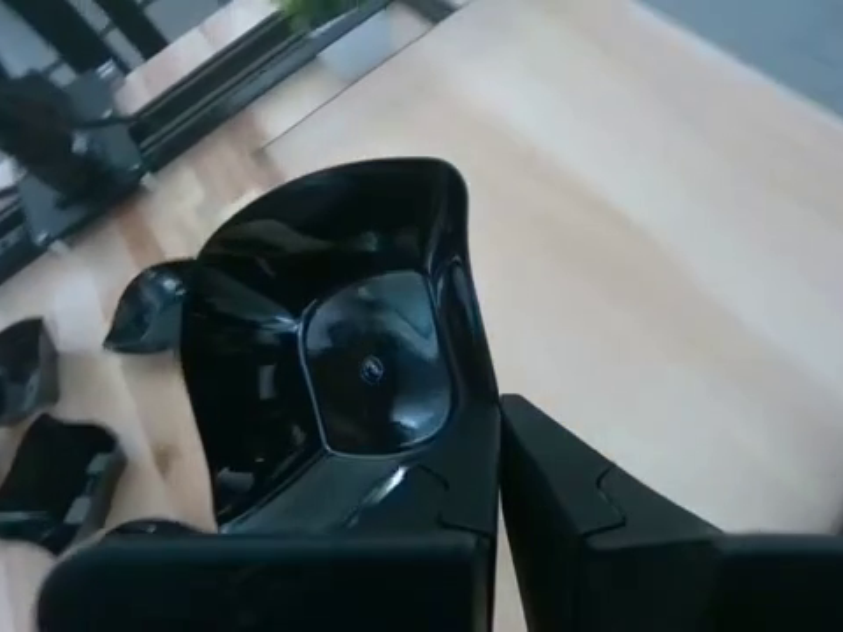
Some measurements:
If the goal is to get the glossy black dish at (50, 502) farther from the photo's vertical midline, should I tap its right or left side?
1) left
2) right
2)
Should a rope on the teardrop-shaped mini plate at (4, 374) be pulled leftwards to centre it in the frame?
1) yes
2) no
2)
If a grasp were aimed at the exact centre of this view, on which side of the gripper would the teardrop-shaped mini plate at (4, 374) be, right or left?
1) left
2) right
1)
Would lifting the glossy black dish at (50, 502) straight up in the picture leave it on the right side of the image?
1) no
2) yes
1)
